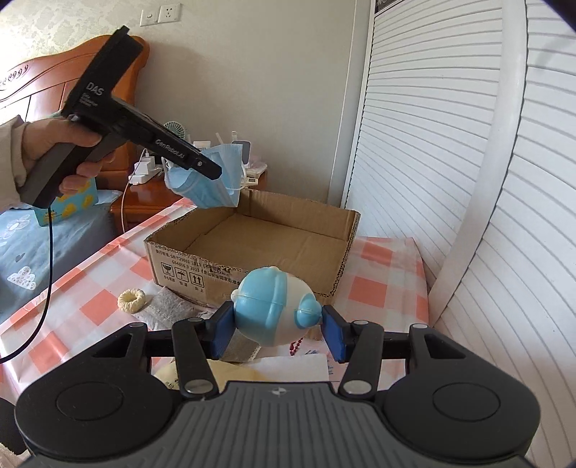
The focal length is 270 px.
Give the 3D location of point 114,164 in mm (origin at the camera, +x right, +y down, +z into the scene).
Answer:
(-600, -301, 804)

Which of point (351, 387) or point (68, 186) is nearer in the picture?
point (351, 387)

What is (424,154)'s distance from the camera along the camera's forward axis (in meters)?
0.49

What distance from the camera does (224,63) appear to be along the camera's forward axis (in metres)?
0.83

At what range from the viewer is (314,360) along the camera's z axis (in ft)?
0.90

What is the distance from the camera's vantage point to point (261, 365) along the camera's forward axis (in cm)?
26.8

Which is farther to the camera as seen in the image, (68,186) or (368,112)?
(368,112)

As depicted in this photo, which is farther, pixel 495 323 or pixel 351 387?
pixel 495 323

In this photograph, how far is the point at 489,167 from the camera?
263 mm

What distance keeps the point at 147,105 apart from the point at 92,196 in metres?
0.45

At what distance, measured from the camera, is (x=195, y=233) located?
1.426 ft

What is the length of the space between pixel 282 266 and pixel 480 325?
0.31 m

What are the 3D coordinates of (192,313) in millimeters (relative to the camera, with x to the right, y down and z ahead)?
(-111, 84, 320)

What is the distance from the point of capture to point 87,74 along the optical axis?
12.6cm

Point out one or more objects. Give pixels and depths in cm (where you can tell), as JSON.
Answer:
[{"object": "face mask", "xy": [205, 184]}, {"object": "cream scrunchie", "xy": [131, 301], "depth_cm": 32.9}, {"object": "grey pouch", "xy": [173, 306], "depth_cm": 32.0}]

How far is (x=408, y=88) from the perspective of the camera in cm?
52.9

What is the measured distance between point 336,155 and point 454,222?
71.8 cm

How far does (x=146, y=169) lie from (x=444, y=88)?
2.953 feet
